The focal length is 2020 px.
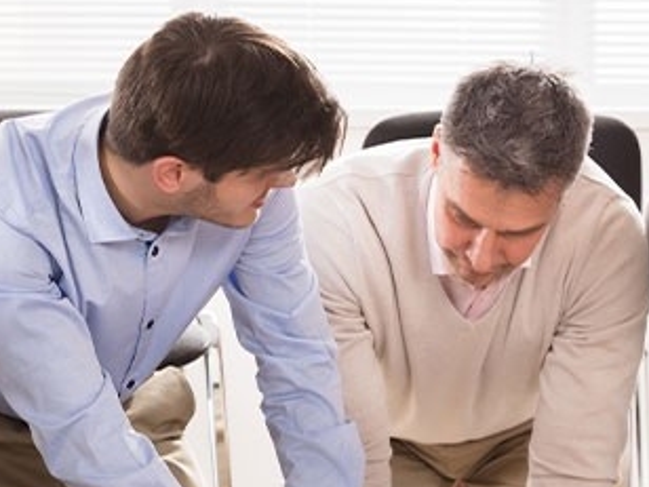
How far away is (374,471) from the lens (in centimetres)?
233

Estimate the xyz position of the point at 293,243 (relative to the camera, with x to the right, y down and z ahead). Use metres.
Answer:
(-0.03, 0.00, 2.21)

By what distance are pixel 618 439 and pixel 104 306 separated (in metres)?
0.63

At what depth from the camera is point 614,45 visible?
14.3 feet

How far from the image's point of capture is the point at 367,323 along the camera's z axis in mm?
2467

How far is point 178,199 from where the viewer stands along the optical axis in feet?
6.64

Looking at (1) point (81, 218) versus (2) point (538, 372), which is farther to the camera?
(2) point (538, 372)

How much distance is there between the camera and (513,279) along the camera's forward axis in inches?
96.5

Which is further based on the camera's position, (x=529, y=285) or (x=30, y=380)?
(x=529, y=285)

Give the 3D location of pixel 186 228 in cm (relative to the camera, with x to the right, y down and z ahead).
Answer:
(-15, -2, 214)

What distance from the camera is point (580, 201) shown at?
96.4 inches

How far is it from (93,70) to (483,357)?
188 centimetres

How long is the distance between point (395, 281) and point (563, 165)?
1.22ft

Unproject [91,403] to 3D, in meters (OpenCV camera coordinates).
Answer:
(-0.23, 0.16, 2.01)

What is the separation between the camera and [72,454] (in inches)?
79.1

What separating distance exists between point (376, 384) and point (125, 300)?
0.36m

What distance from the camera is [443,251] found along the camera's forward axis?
238cm

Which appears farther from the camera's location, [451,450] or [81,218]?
[451,450]

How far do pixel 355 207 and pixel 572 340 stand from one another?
31 cm

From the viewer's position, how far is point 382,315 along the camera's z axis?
2.47 meters

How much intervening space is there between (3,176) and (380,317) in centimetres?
56
